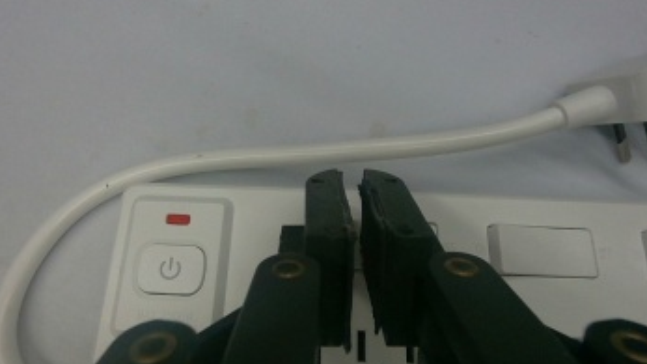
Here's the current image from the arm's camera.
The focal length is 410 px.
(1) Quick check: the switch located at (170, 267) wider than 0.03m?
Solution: No
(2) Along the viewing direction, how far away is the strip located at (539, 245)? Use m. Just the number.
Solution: 0.113
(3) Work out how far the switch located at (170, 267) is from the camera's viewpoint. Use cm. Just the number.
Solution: 11.0
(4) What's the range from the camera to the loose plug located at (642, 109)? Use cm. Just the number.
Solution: 12.3
